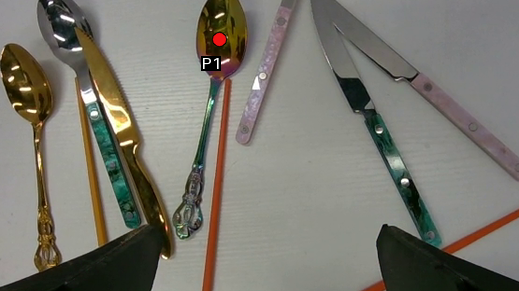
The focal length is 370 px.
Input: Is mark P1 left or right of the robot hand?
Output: left
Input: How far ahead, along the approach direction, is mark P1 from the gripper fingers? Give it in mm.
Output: 188 mm
